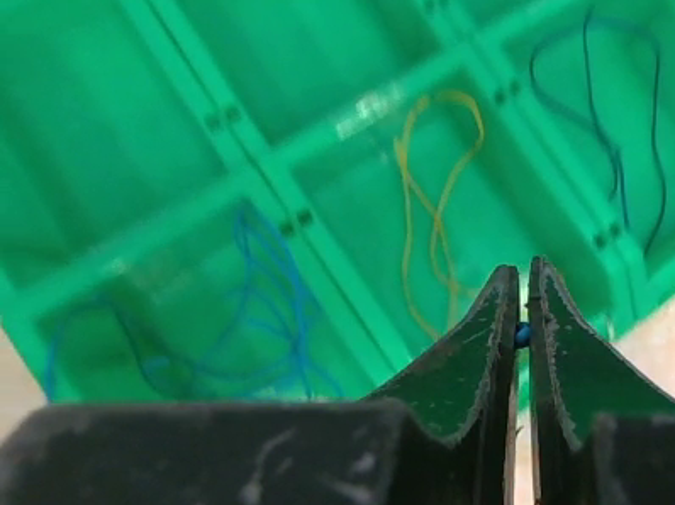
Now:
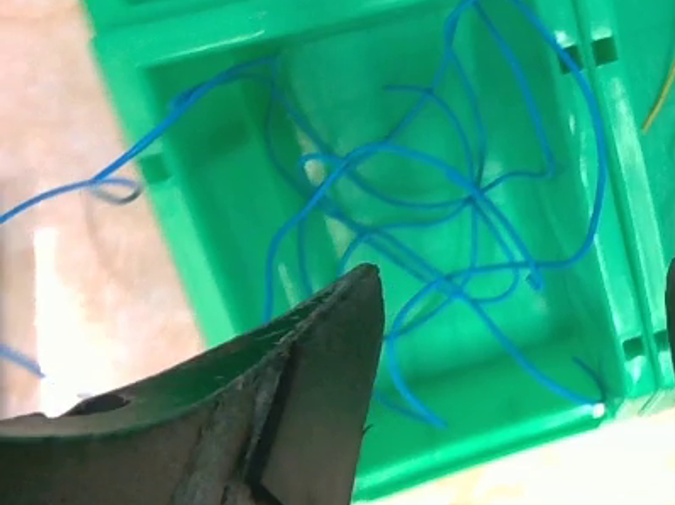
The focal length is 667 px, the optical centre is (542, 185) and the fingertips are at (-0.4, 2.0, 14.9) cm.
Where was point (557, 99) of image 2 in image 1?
[289, 256]
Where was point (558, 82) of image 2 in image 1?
[288, 246]
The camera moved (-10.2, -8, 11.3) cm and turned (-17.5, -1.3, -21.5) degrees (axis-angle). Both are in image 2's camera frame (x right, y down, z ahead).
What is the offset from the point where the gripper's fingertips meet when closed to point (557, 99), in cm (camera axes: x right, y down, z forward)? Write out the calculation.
Same point in image 1: (289, 256)
Lens distortion: small
Corrected for the turn = (289, 256) rotated by (17.5, 1.3, 21.5) degrees = (327, -44)
Parallax in x = 327 − 557 = -230 px
Pixels from centre = 327 − 542 = -215 px
Depth = (focal length × move right − pixels from centre × move ahead) ÷ parallax = (667 × (-10.2) − (-215) × 11.3) ÷ (-230) = (-6803.4 − (-2429.5)) ÷ (-230) = -4373.9 ÷ (-230) = 19.0 cm
Right of the camera = (x − centre x) × depth ÷ focal length = (557 − 542) × 19.0 ÷ 667 = 0.4 cm
Down from the camera = (y − centre y) × depth ÷ focal length = (99 − 185) × 19.0 ÷ 667 = -2.4 cm
From the fingertips = (right, down, depth) − fingertips = (0.4, -2.4, 19.0) − (-0.4, 2.0, 14.9) = (0.8, -4.4, 4.1) cm
If I closed now, would that point be between the fingertips? no
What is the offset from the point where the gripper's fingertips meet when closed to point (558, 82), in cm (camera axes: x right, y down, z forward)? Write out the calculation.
Same point in image 1: (288, 246)
Lens distortion: small
Corrected for the turn = (288, 246) rotated by (17.5, 1.3, 21.5) degrees = (329, -54)
Parallax in x = 329 − 558 = -229 px
Pixels from centre = 329 − 542 = -213 px
Depth = (focal length × move right − pixels from centre × move ahead) ÷ parallax = (667 × (-10.2) − (-213) × 11.3) ÷ (-229) = (-6803.4 − (-2406.9)) ÷ (-229) = -4396.5 ÷ (-229) = 19.2 cm
Right of the camera = (x − centre x) × depth ÷ focal length = (558 − 542) × 19.2 ÷ 667 = 0.5 cm
Down from the camera = (y − centre y) × depth ÷ focal length = (82 − 185) × 19.2 ÷ 667 = -3.0 cm
From the fingertips = (right, down, depth) − fingertips = (0.5, -3.0, 19.2) − (-0.4, 2.0, 14.9) = (0.9, -5.0, 4.3) cm
If I closed now, would that point be between the fingertips? no
